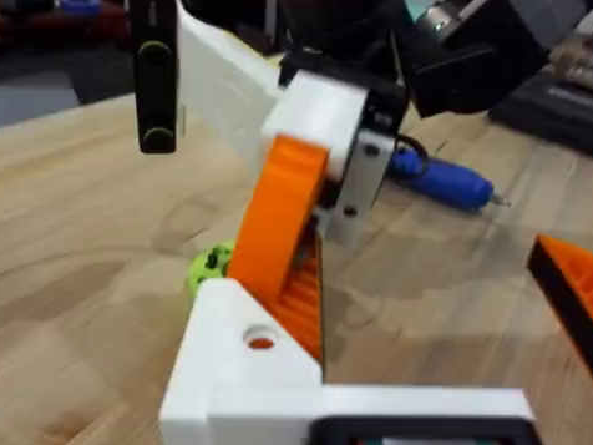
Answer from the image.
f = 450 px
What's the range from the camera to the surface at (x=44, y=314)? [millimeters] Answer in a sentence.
I'd say 345mm.

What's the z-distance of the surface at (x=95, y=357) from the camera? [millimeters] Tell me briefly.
Approximately 319mm.

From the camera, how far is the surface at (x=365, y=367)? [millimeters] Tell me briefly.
Roughly 335mm from the viewpoint.

